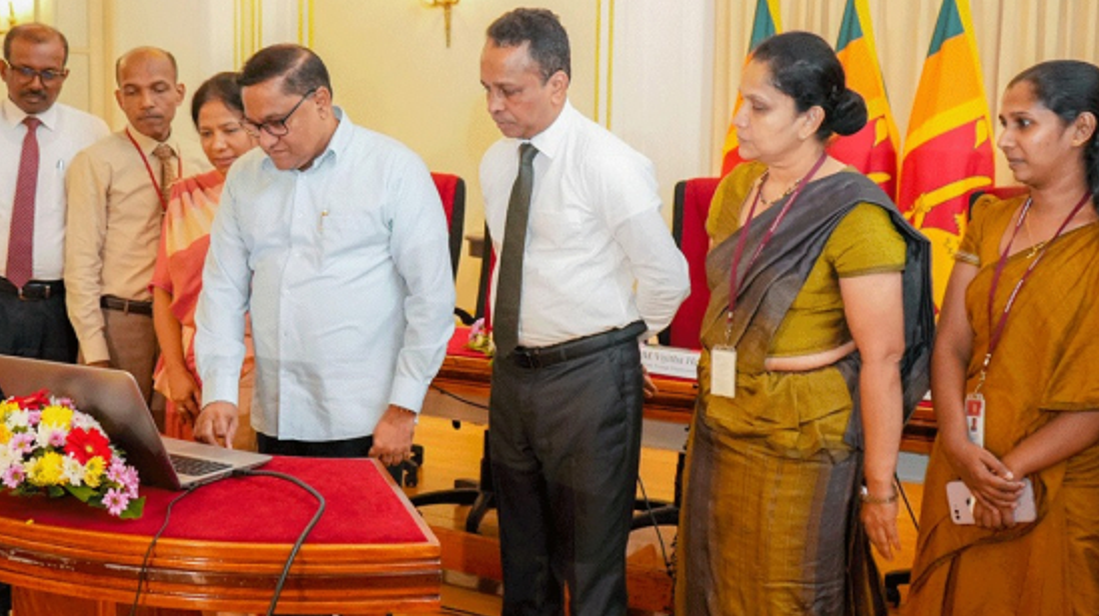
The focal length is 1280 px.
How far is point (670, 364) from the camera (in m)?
3.225
